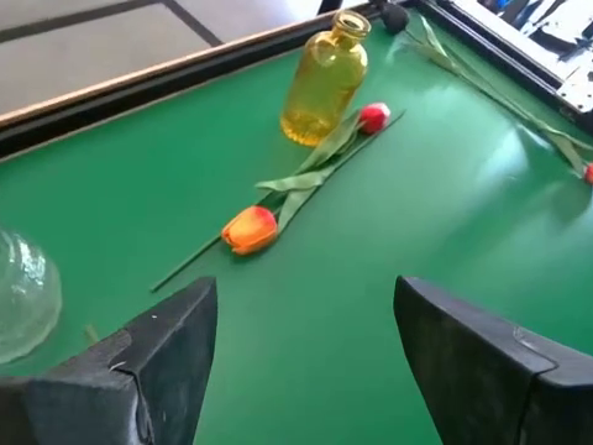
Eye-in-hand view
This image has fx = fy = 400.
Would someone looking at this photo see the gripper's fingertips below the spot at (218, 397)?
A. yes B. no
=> B.
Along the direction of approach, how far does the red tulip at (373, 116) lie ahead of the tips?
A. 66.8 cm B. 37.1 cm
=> B.
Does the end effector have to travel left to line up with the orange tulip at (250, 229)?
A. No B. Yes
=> B.
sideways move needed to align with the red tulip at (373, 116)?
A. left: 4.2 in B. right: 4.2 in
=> B.
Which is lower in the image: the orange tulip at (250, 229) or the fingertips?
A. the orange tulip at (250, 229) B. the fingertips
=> B.
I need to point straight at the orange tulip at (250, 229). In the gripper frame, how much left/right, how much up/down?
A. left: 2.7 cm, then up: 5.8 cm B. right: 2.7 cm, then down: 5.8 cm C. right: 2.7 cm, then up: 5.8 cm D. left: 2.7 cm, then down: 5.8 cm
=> D.
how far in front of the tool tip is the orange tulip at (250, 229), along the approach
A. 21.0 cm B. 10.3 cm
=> A.
